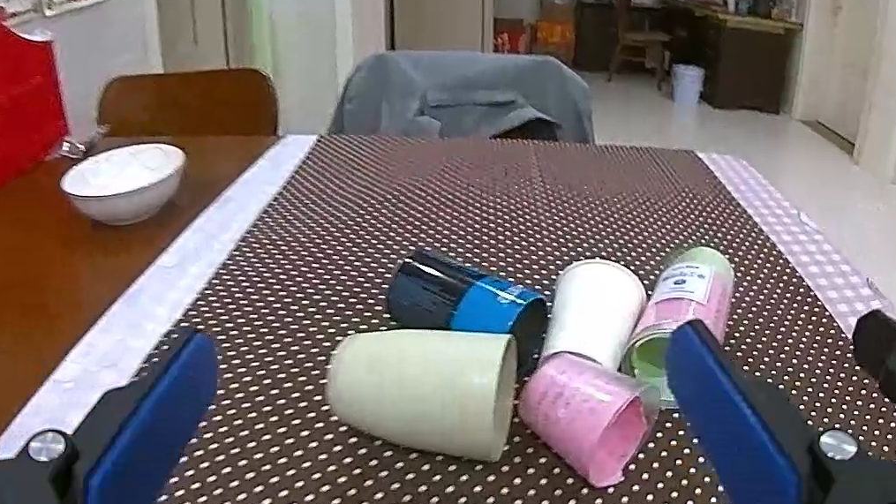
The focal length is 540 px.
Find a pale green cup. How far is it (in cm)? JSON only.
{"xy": [423, 393], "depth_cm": 28.3}
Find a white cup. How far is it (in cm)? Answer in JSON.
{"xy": [591, 309], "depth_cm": 35.8}
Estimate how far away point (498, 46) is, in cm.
473.4
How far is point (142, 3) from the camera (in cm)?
136.8
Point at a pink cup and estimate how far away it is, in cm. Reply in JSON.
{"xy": [582, 414], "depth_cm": 27.7}
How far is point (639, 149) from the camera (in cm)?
81.3
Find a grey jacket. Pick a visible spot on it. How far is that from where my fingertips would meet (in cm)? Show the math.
Where the fingertips would meet: at (439, 316), depth ≈ 13.1 cm
Grey jacket: at (463, 100), depth ≈ 106.1 cm
Ahead = object depth - fingertip depth = 106.1 - 13.1 = 93.0 cm
Right of the fingertips ≈ 4.4 cm
Down from the fingertips ≈ -18.1 cm
Straight-line distance = sqrt(ahead^2 + right^2 + down^2) = sqrt(93.0^2 + 4.4^2 + (-18.1)^2) = 94.8 cm
